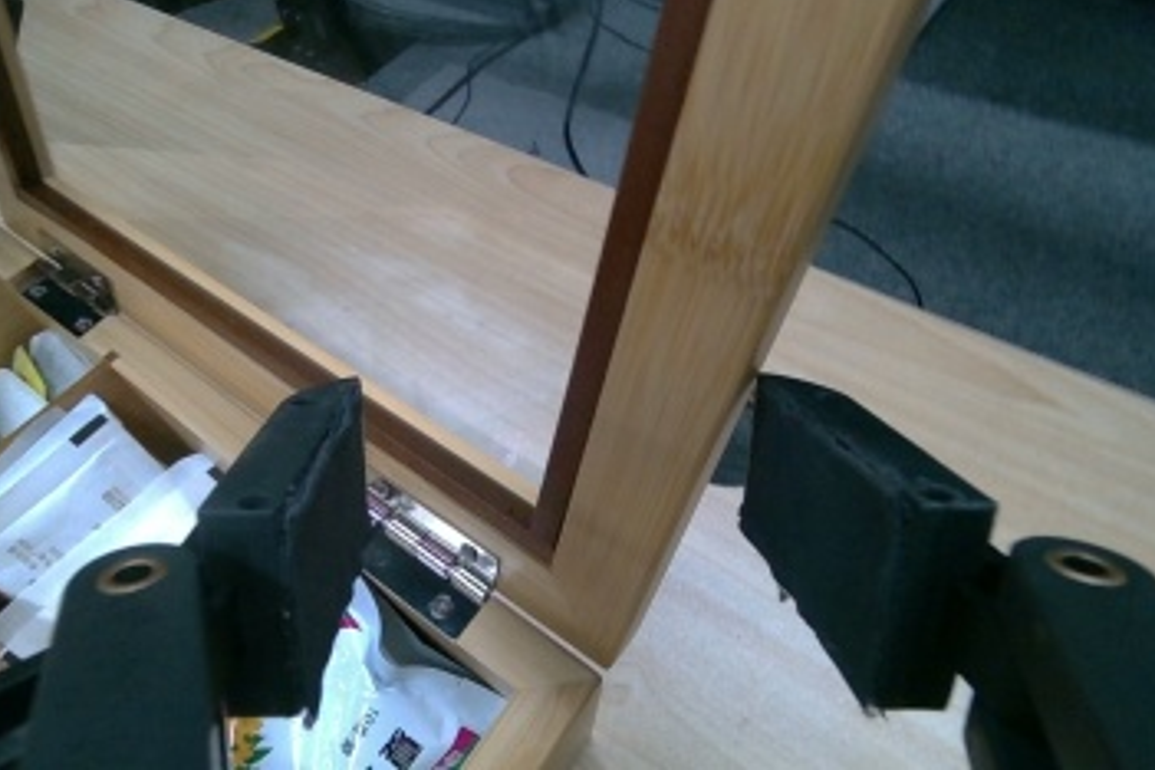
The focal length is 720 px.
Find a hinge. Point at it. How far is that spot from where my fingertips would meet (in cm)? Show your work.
Where the fingertips would meet: at (552, 417), depth ≈ 11.2 cm
Hinge: at (432, 564), depth ≈ 15.3 cm
Ahead = object depth - fingertip depth = 15.3 - 11.2 = 4.1 cm
Right of the fingertips ≈ -2.2 cm
Down from the fingertips ≈ 3.4 cm
Distance = sqrt(ahead^2 + right^2 + down^2) = sqrt(4.1^2 + (-2.2)^2 + 3.4^2) = 5.8 cm
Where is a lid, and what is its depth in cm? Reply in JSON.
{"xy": [547, 310], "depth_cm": 28.6}
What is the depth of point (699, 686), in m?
0.203
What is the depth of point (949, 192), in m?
1.224
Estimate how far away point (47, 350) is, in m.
0.226
